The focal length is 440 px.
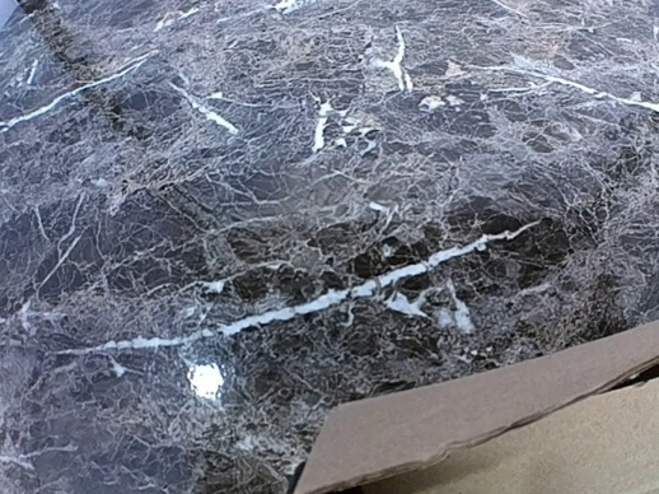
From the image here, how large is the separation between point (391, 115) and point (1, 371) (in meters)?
0.295

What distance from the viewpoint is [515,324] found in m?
0.196

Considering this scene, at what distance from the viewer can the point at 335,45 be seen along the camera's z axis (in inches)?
11.41

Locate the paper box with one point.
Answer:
(560,444)

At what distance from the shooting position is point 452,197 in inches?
9.00

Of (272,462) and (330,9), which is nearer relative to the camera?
(272,462)

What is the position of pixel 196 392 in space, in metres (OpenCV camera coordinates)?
(-0.065, 0.072, 0.200)

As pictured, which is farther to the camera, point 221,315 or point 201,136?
point 201,136

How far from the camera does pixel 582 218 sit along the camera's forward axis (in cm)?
21.4

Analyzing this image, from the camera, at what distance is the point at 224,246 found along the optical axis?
0.763 feet

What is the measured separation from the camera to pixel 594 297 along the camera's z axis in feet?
0.641

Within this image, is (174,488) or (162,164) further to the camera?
(162,164)

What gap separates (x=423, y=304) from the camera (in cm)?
20.6

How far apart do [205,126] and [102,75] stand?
5.36 inches

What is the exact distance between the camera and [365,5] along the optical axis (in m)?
0.308

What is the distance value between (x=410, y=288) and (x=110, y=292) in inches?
6.57

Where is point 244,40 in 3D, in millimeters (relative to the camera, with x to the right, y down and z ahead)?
(-64, -159, 306)

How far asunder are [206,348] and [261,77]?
185mm
